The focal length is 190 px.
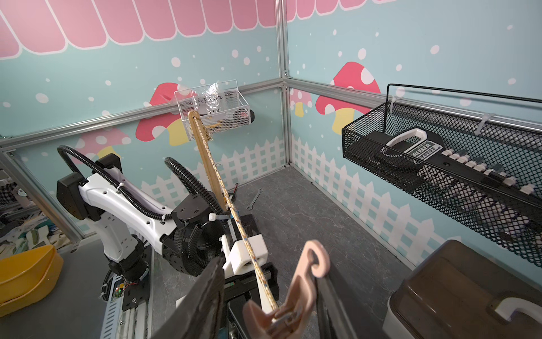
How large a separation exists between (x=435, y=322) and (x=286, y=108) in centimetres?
84.5

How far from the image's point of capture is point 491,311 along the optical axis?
29.3 centimetres

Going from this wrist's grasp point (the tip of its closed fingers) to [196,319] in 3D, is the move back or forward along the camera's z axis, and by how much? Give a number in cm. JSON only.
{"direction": "back", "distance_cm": 2.7}

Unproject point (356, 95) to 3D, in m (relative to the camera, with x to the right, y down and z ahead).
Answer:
(0.263, -0.188, 0.552)

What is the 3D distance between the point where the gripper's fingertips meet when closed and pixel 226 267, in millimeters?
139

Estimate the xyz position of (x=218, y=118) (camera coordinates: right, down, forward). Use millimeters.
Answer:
(-177, -156, 697)

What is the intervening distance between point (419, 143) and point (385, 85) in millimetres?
207

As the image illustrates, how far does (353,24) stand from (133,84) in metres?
0.74

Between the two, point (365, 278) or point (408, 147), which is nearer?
point (408, 147)

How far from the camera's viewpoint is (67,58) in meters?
0.57

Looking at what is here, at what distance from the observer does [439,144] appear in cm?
37.6

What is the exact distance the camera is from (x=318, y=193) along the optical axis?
85.6cm

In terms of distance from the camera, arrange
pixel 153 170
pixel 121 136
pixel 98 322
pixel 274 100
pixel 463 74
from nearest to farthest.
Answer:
1. pixel 463 74
2. pixel 98 322
3. pixel 121 136
4. pixel 153 170
5. pixel 274 100

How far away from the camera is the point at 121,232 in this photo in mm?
493

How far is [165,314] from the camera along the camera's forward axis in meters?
0.54

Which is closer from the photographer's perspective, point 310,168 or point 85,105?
point 85,105

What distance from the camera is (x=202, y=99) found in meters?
0.73

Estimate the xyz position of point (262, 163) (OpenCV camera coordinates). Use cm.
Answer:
(-2.6, -0.3, 106.4)

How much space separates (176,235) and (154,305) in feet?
1.39

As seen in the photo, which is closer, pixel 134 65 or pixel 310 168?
pixel 134 65

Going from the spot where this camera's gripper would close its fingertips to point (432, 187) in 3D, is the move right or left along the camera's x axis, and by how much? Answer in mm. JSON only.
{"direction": "right", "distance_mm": 289}

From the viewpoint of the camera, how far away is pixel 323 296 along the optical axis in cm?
6.8

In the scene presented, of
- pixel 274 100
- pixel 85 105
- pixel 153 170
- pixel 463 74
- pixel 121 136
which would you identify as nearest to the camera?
pixel 463 74

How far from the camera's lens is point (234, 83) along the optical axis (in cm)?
78.4

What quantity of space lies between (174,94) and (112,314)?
688 mm

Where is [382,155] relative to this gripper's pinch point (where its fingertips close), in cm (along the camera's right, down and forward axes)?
(23.4, -6.7, 29.0)

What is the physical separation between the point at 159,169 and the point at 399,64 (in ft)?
2.98
